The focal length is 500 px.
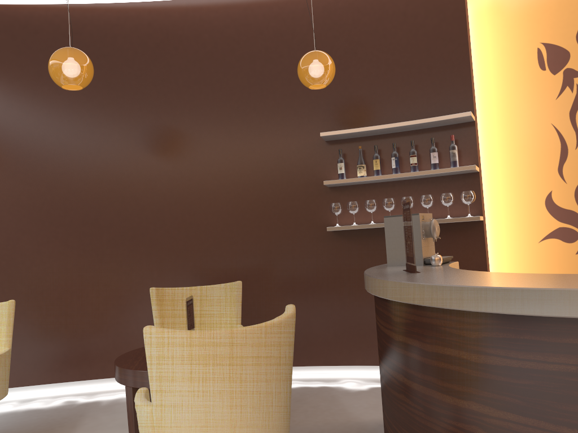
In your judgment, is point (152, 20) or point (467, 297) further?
point (152, 20)

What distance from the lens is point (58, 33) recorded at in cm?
494

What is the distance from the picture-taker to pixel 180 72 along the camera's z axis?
16.4ft

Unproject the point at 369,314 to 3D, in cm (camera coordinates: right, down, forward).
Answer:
(75, 91, 466)

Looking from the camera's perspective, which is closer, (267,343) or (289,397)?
(267,343)

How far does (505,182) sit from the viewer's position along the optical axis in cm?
494

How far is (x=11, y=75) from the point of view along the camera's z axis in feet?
15.9

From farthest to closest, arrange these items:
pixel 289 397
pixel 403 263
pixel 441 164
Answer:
pixel 441 164 → pixel 403 263 → pixel 289 397

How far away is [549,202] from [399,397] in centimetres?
308

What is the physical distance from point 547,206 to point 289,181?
8.03 feet

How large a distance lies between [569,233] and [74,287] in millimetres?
4686

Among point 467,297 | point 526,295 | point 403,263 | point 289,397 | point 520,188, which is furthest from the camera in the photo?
point 520,188

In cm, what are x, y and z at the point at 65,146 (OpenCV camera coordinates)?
(-218, -68, 489)

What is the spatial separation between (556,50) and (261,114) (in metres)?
2.83

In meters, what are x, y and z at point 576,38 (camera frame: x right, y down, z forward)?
(2.62, -1.62, 4.56)

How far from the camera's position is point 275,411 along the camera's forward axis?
7.06 feet

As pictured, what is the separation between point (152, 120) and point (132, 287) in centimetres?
166

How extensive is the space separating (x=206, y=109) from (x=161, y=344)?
11.1 ft

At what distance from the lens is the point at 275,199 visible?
16.0 feet

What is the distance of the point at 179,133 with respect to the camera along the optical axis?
16.3 ft

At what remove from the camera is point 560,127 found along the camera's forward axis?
15.2 feet

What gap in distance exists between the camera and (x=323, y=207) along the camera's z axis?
4.80 m
